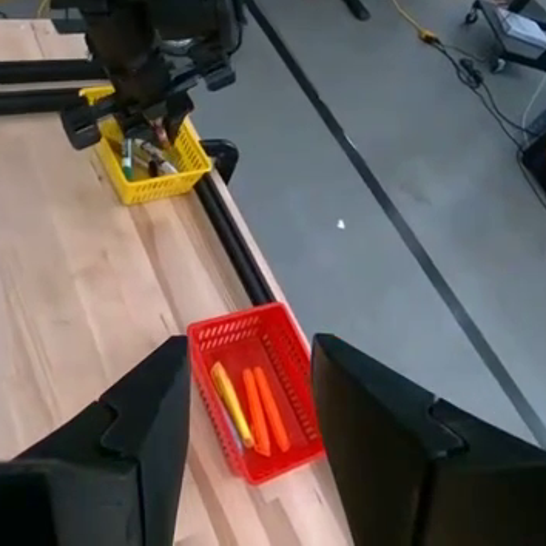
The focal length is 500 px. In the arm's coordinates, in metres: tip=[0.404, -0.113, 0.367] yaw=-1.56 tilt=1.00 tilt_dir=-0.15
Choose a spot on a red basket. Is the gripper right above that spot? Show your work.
Red basket: pixel (255, 397)
Where the gripper would land: below the image
Error right in the image ≈ 0.127 m
Error up in the image ≈ 0.138 m
Image right, in the arm's axes = (cos(yaw), sin(yaw)) = (cos(-1.56), sin(-1.56)) = (0.011, -1.000)
Image up, in the arm's axes = (-sin(yaw), cos(yaw)) = (1.000, 0.011)
Move = error right × image right + error up × image up = 0.127 × (0.011, -1.000) + 0.138 × (1.000, 0.011) = (0.139, -0.125) m
Goal = tip + move = (0.404, -0.113) + (0.139, -0.125) = (0.543, -0.238) m
Distance to move = √(0.139² + (-0.125)²) = 0.187 m
Lined up (within 0.02 m)? 0.187 ≥ 0.02, so no
